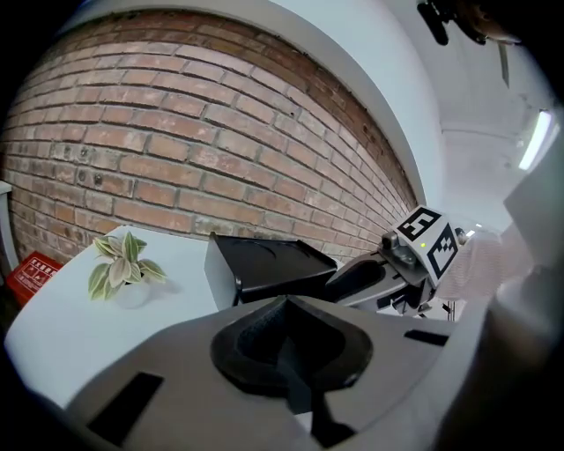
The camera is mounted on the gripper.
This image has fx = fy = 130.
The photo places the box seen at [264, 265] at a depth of 200 millimetres.
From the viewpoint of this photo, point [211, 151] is 283 millimetres away.
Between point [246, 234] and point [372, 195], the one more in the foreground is point [246, 234].
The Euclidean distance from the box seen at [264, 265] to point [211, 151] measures 302 millimetres.
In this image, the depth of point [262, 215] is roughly 396 millimetres.
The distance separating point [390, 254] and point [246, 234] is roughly 354 millimetres.
